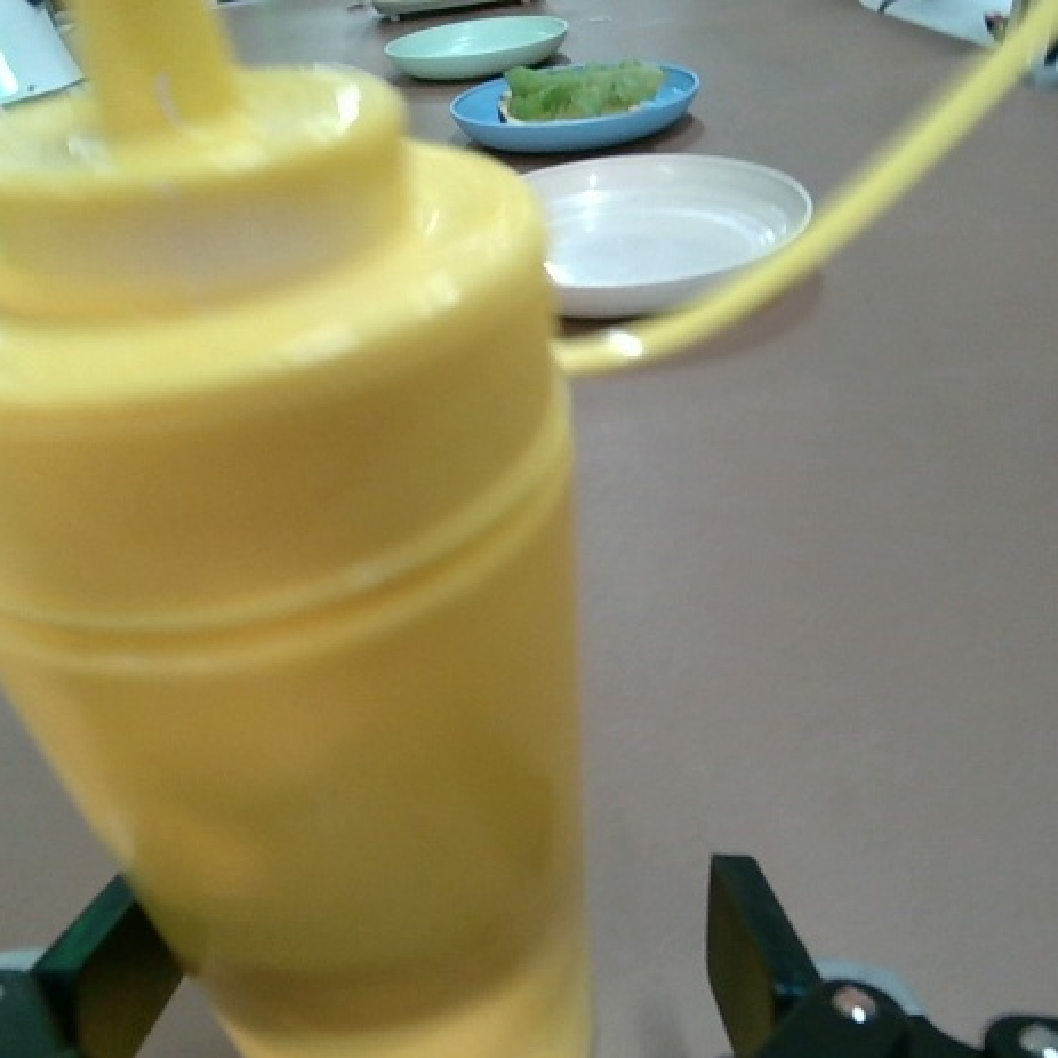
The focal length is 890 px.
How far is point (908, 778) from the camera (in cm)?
21.4
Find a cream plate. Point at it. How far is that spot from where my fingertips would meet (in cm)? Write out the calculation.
Where the fingertips would meet: pixel (456, 874), depth ≈ 16.4 cm
Cream plate: pixel (517, 39), depth ≈ 98.2 cm
Forward = object depth − fingertip depth = 98.2 − 16.4 = 81.8 cm
Right of the fingertips ≈ 1.3 cm
Down from the fingertips ≈ -63.3 cm
Straight-line distance = √(forward² + right² + down²) = √(81.8² + 1.3² + (-63.3)²) = 103.4 cm
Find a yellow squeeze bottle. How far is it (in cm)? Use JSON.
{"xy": [206, 401], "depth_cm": 6.4}
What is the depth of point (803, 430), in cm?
33.3
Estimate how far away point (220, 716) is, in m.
0.080
